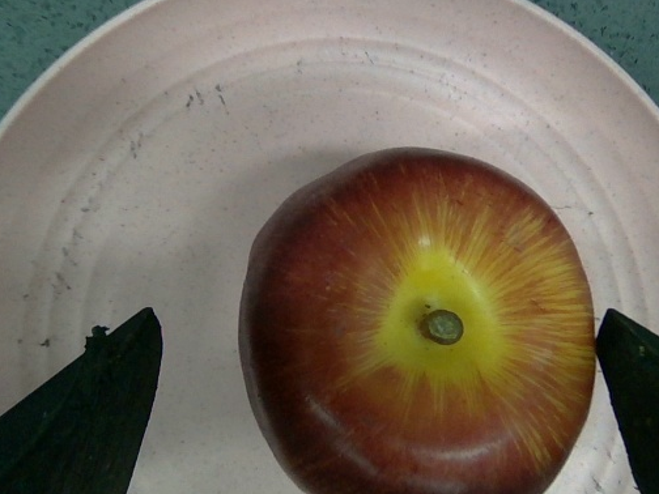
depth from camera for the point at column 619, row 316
about 10 cm
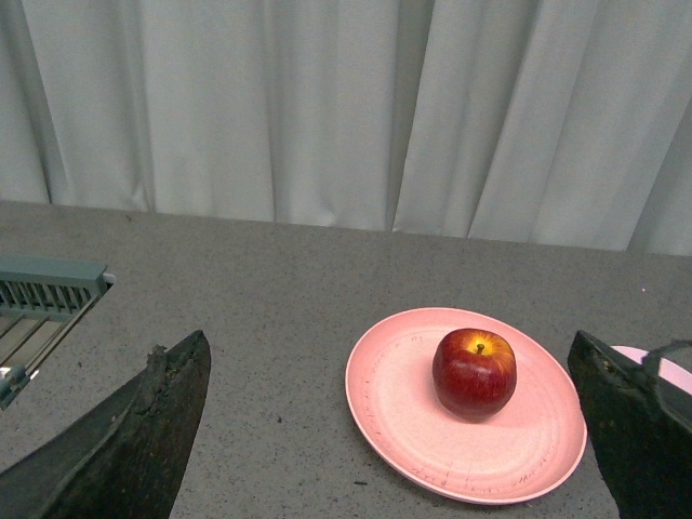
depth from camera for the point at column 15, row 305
about 62 cm
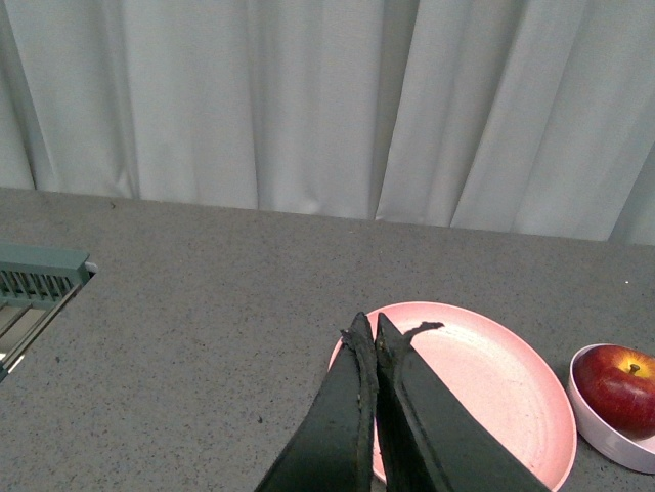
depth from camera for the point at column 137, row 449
about 35 cm
